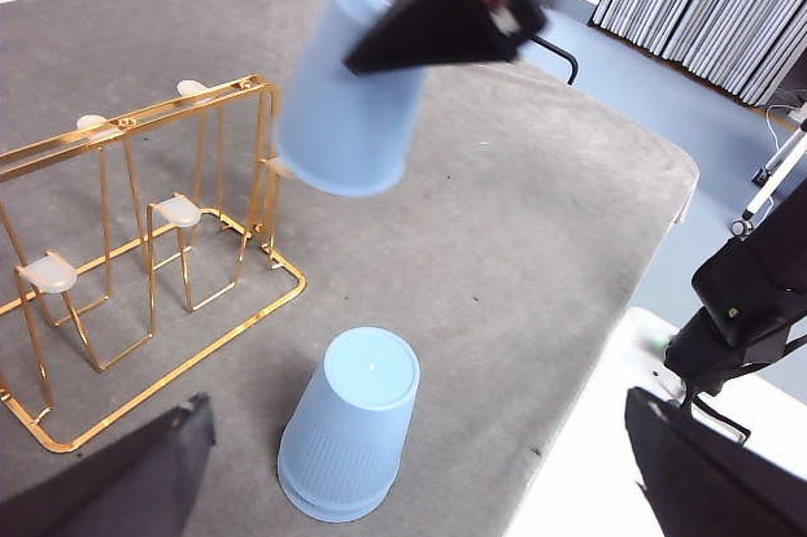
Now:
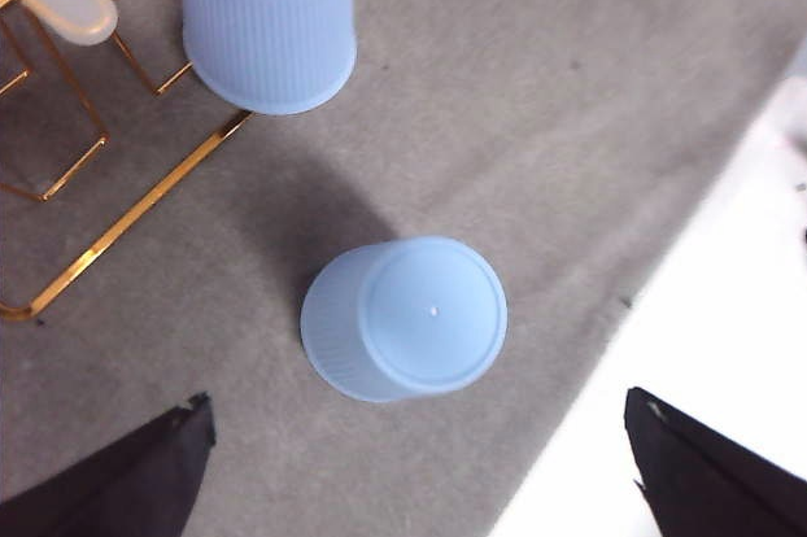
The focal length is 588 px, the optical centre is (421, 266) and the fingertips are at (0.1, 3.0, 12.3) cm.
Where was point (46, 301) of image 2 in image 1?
[84, 440]
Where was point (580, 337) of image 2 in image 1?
[503, 478]
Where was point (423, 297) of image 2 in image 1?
[364, 358]
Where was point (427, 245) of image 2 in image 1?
[366, 333]
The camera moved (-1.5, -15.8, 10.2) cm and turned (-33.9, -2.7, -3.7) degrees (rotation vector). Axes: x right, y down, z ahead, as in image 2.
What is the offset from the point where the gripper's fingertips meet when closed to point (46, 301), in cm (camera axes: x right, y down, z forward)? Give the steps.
Match in image 1: (84, 440)
Lens distortion: small
With the camera's turn undone = (84, 440) rotated by (33.9, 2.7, 3.7) degrees = (117, 60)
Disparity in y = 60 - 301 = -241 px
Pixels from centre = 60 - 266 = -206 px
Depth = (focal length * move down - pixels from centre * move ahead) / disparity = (588 * (-15.8) - (-206) * 10.2) / (-241) = (-9290.4 - (-2101.2)) / (-241) = -7189.2 / (-241) = 29.8 cm
Right of the camera = (x - centre x) * depth / focal length = (46 - 421) * 29.8 / 588 = -19.0 cm
Down from the camera = (y - centre y) * depth / focal length = (301 - 266) * 29.8 / 588 = 1.8 cm
From the fingertips = (right, down, depth) - fingertips = (-19.0, 1.8, 29.8) - (0.1, 3.0, 12.3) = (-19.1, -1.2, 17.5) cm
If I closed now, would that point be between the fingertips? no
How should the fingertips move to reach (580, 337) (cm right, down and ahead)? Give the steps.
Match in image 1: (503, 478)
Lens distortion: small
With the camera's turn undone = (503, 478) rotated by (33.9, 2.7, 3.7) degrees = (527, 125)
Disparity in y = 125 - 337 = -212 px
Pixels from centre = 125 - 266 = -141 px
Depth = (focal length * move down - pixels from centre * move ahead) / disparity = (588 * (-15.8) - (-141) * 10.2) / (-212) = (-9290.4 - (-1438.2)) / (-212) = -7852.2 / (-212) = 37.0 cm
Right of the camera = (x - centre x) * depth / focal length = (580 - 421) * 37.0 / 588 = 10.0 cm
Down from the camera = (y - centre y) * depth / focal length = (337 - 266) * 37.0 / 588 = 4.5 cm
From the fingertips = (right, down, depth) - fingertips = (10.0, 4.5, 37.0) - (0.1, 3.0, 12.3) = (9.9, 1.5, 24.7) cm
If I closed now, would that point be between the fingertips? no
